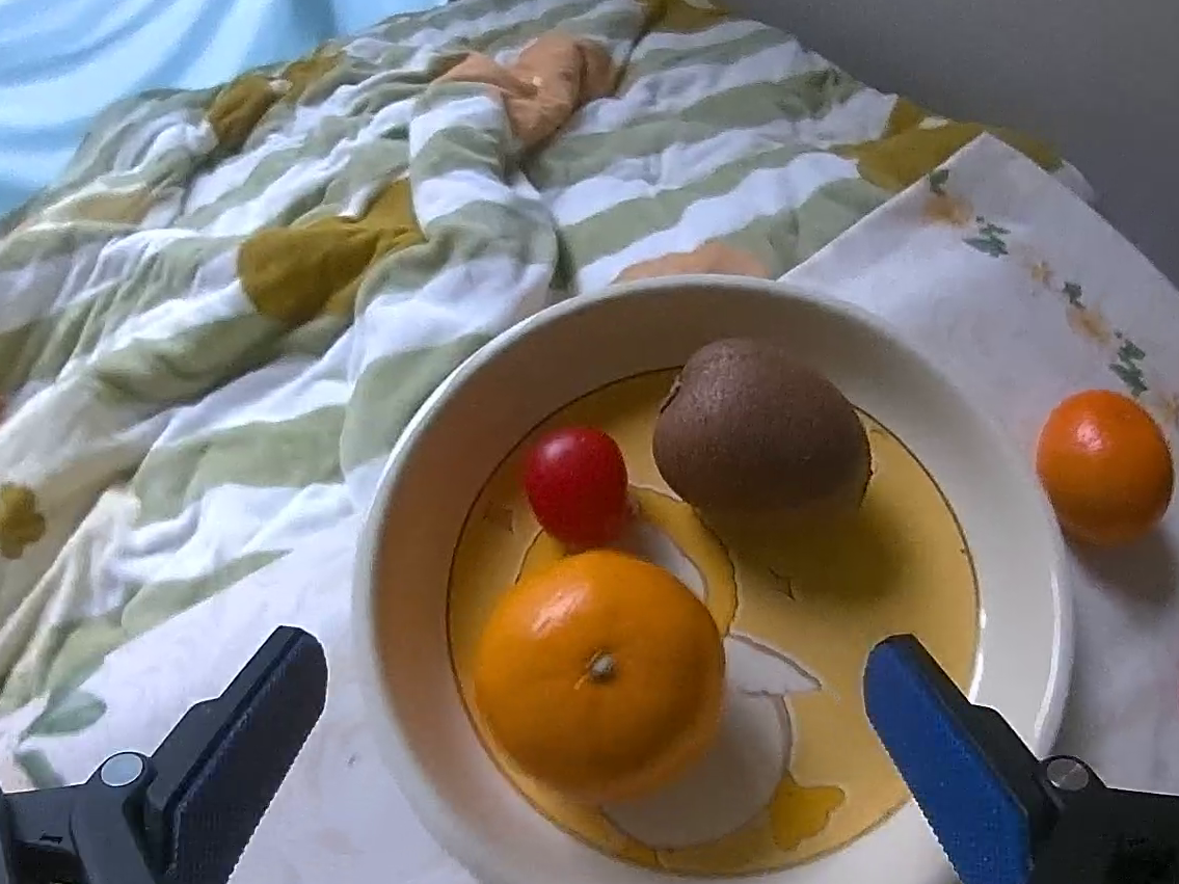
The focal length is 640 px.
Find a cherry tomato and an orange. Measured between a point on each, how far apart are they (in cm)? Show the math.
Cherry tomato: at (577, 470), depth ≈ 17.6 cm
Orange: at (599, 658), depth ≈ 12.4 cm
Difference across the image ≈ 3.7 cm
Depth difference = 17.6 - 12.4 = 5.2 cm
Straight-line distance = sqrt(difference across the image^2 + depth difference^2) = sqrt(3.7^2 + 5.2^2) = 6.4 cm
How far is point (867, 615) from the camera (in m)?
0.175
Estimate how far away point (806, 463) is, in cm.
16.5
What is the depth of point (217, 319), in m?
0.465
